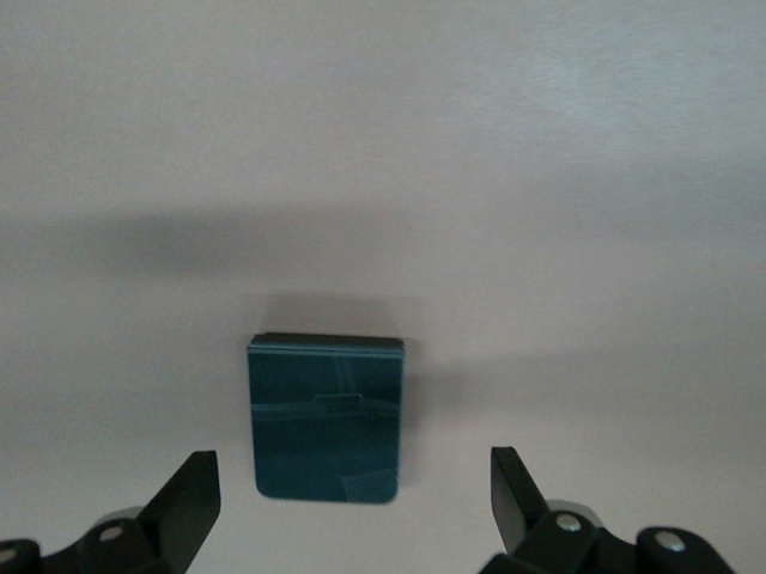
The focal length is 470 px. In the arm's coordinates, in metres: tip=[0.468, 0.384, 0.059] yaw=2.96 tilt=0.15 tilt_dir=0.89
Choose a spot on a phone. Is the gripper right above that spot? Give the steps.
Phone: at (327, 420)
Going straight down, the gripper lands at: (368, 394)
Offset right in the image ≈ -0.019 m
Offset up in the image ≈ -0.013 m
Image right, in the arm's axes = (cos(yaw), sin(yaw)) = (cos(2.96), sin(2.96)) = (-0.984, 0.181)
Image up, in the arm's axes = (-sin(yaw), cos(yaw)) = (-0.181, -0.984)
Move = offset right * image right + offset up * image up = -0.019 * (-0.984, 0.181) + (-0.013) * (-0.181, -0.984) = (0.021, 0.009) m
Goal = tip + move = (0.468, 0.384) + (0.021, 0.009) = (0.489, 0.393) m
Length of the move = sqrt(0.021^2 + 0.009^2) = 0.023 m
Lined up (within 0.02 m)? 0.023 >= 0.02, so no
